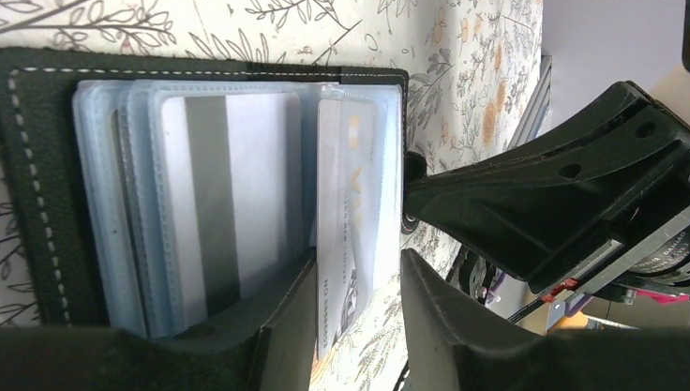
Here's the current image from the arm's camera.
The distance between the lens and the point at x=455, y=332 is 7.0 cm.
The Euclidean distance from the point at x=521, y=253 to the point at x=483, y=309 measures 13.7 cm.
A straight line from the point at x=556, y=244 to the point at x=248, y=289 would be 15.6 cm long.
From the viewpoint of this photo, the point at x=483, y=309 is 8.5 cm away.
